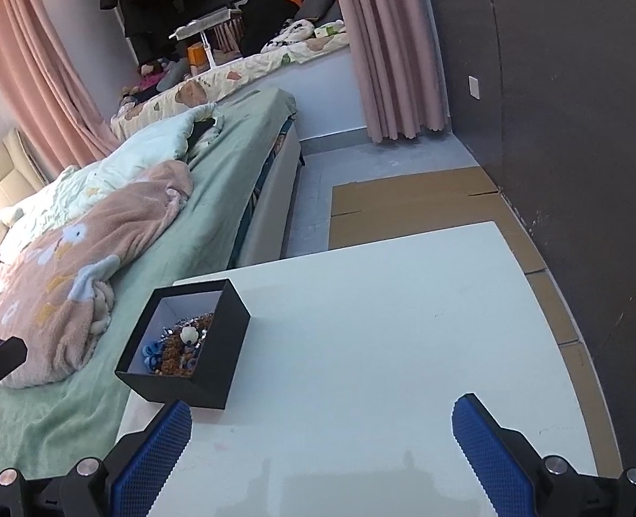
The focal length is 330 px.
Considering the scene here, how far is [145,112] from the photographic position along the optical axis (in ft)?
5.53

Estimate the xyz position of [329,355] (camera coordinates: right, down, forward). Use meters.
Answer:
(0.011, 0.090, 0.298)

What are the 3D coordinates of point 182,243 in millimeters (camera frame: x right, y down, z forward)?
(-245, -32, 567)

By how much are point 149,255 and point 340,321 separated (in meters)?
0.42

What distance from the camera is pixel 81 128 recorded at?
1.59 meters

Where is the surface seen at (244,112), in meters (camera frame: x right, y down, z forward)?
(-0.299, -0.608, 1.250)

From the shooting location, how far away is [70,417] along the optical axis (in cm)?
31.4

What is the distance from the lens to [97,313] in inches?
17.12

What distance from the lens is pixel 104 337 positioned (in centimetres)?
42.1

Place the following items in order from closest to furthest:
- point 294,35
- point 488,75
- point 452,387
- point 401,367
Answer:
point 452,387 → point 401,367 → point 488,75 → point 294,35

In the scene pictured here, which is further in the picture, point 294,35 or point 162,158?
point 294,35

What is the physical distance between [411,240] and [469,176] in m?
1.11

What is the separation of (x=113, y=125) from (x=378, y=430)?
2.27m

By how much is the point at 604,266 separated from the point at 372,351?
63.4 cm

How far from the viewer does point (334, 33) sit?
1417mm

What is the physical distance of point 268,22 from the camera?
165.4 centimetres

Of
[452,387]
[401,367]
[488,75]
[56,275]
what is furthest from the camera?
[488,75]

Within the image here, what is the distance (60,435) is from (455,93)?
1855 millimetres

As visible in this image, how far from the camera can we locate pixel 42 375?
35.1cm

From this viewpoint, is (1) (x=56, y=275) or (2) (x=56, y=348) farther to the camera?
(1) (x=56, y=275)

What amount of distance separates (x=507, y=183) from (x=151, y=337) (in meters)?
1.21

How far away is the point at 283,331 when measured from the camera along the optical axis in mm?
336
